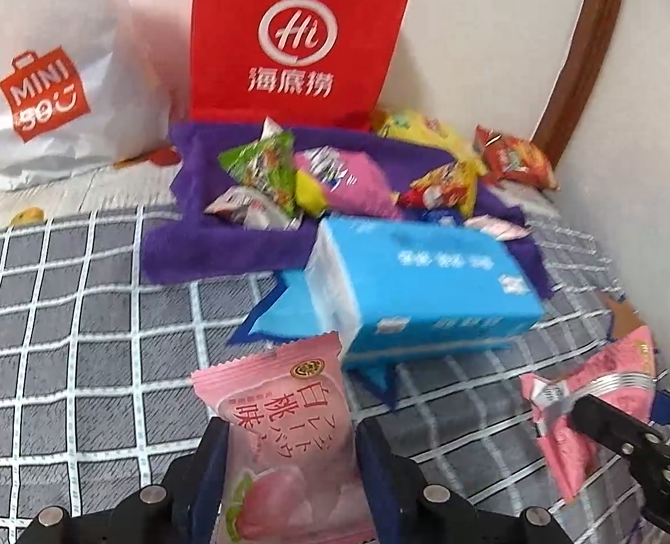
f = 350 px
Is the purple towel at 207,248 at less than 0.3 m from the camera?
Yep
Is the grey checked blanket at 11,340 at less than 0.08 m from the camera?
Nope
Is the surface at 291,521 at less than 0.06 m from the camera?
Nope
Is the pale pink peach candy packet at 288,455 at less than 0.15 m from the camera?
Yep
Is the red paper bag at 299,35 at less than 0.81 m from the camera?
Yep
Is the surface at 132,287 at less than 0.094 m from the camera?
Nope
